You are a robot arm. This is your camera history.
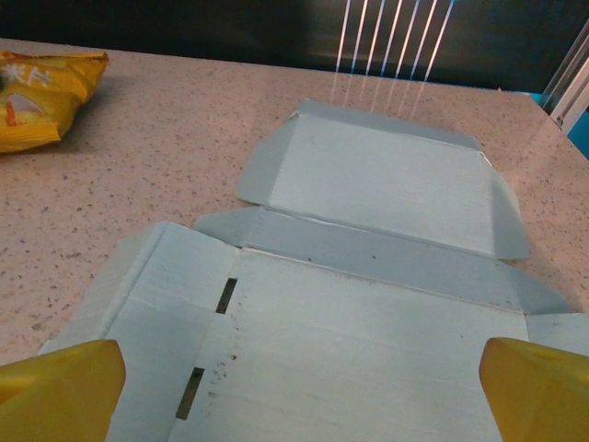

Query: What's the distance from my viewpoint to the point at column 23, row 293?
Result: 18.5 cm
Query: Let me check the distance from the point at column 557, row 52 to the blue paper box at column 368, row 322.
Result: 44.3 cm
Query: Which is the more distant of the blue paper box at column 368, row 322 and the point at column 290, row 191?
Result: the point at column 290, row 191
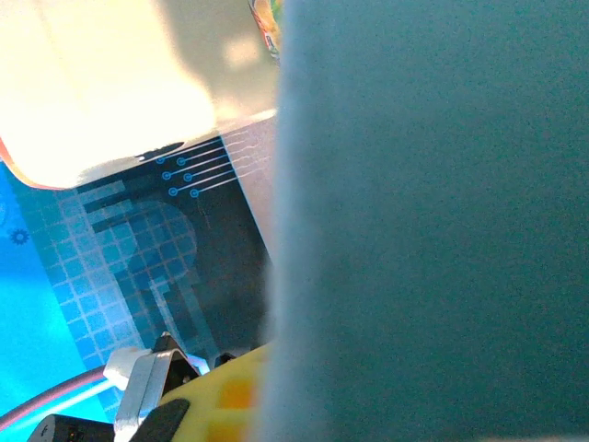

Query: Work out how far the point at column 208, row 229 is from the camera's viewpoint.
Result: 76.6 cm
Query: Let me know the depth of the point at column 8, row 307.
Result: 66.4 cm
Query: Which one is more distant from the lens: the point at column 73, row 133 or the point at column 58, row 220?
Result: the point at column 58, row 220
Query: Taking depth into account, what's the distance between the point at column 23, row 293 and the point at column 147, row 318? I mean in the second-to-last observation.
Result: 8.3 cm
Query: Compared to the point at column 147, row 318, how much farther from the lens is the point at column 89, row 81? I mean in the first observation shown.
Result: 12.5 cm
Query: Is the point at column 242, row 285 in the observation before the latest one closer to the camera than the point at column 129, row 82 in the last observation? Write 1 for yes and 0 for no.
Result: 1
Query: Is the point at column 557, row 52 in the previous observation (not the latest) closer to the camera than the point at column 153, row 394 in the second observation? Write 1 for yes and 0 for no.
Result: 0
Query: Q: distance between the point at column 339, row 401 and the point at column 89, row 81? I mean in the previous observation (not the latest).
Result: 29.1 cm
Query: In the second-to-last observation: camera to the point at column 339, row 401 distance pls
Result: 14.6 cm
